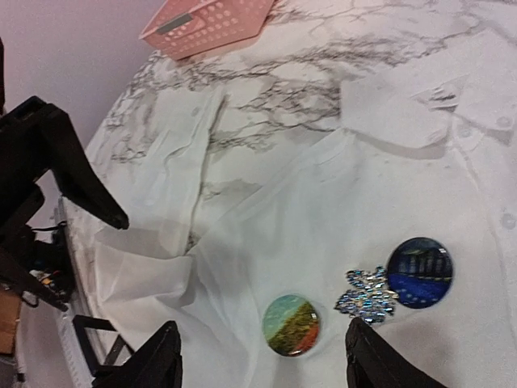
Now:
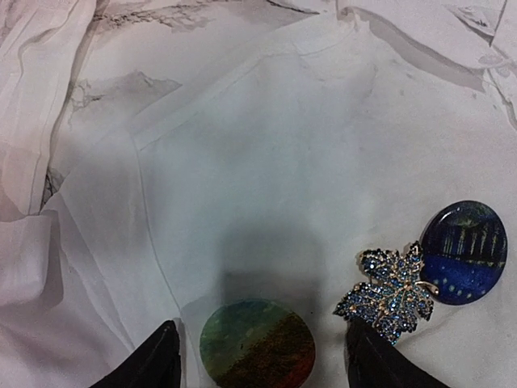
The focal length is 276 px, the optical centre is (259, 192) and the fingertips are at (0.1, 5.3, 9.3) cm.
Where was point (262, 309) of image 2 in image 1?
[292, 300]
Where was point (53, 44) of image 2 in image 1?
[188, 159]
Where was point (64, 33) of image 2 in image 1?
[192, 151]
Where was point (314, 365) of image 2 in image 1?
[318, 334]
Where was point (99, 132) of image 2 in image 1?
[219, 214]
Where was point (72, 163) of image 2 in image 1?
[205, 230]
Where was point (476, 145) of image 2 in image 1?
[430, 199]
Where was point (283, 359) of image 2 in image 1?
[301, 328]
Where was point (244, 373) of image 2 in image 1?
[282, 337]
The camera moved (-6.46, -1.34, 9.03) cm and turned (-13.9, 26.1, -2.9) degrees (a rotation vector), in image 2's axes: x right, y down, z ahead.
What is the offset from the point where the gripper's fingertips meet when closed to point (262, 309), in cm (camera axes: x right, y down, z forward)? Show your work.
Same point in image 1: (292, 300)
Lens distortion: small
With the camera's turn undone = (292, 300) rotated by (13.9, -26.1, 2.9) degrees = (160, 229)
Shift in x = 160 − 262 = -102 px
Pixels from centre = 160 − 259 = -99 px
Depth = (focal length × move right − pixels from centre × move ahead) ÷ shift = (276 × (-6.46) − (-99) × 9.03) ÷ (-102) = (-1782.96 − (-893.97)) ÷ (-102) = -888.99 ÷ (-102) = 8.7 cm
Right of the camera ≈ 0.1 cm
Down from the camera ≈ 3.9 cm
Offset = (right, down, depth) − fingertips = (0.1, 3.9, 8.7) − (0.1, 5.3, 9.3) = (0.0, -1.4, -0.6) cm
If I closed now, would that point be between the fingertips? maybe
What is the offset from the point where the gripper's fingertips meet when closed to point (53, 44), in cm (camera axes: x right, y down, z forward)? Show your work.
Same point in image 1: (188, 159)
Lens distortion: too large to triangulate
Depth ≈ 12.9 cm
Right of the camera ≈ -13.7 cm
Down from the camera ≈ -9.8 cm
Offset = (right, down, depth) − fingertips = (-13.7, -9.8, 12.9) − (0.1, 5.3, 9.3) = (-13.8, -15.1, 3.6) cm
If I closed now, would that point be between the fingertips? no
